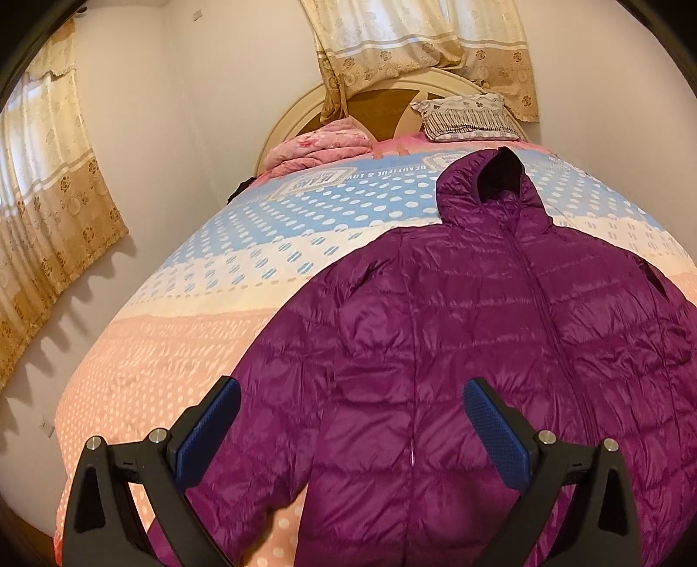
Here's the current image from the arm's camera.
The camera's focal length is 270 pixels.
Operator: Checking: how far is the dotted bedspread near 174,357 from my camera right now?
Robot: 34.3 centimetres
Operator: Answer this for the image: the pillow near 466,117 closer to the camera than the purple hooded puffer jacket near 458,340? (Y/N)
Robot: N
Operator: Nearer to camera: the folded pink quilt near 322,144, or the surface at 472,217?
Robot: the surface at 472,217
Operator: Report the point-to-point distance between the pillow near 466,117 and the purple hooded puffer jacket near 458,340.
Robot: 149.4 centimetres
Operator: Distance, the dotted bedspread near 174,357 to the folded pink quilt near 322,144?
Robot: 122.1 centimetres
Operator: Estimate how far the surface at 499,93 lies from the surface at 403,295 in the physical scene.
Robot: 181.8 centimetres
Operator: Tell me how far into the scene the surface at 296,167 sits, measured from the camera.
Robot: 120.7 centimetres
